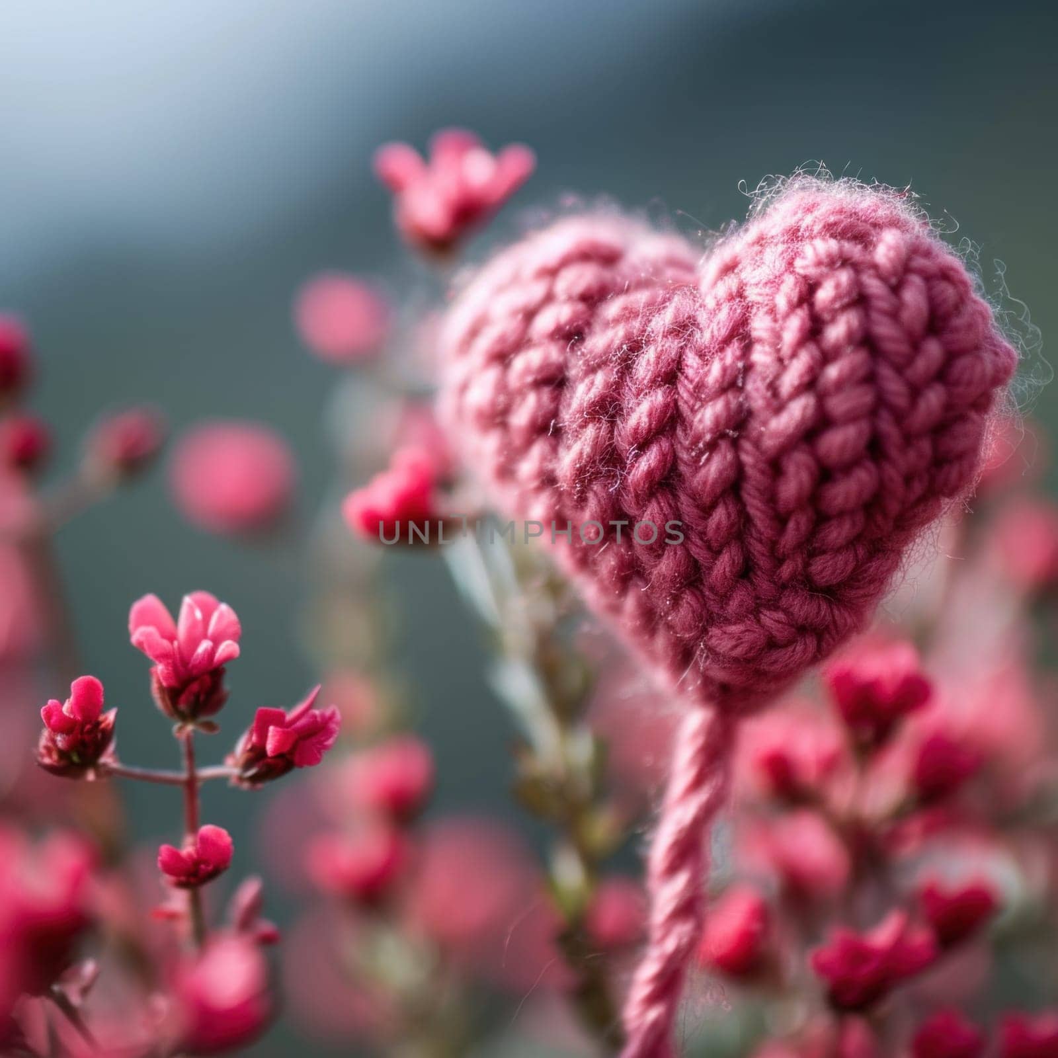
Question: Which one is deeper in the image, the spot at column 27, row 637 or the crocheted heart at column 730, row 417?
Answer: The spot at column 27, row 637.

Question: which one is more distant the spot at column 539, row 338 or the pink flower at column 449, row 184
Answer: The pink flower at column 449, row 184.

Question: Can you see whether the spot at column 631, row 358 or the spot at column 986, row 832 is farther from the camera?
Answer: The spot at column 986, row 832.

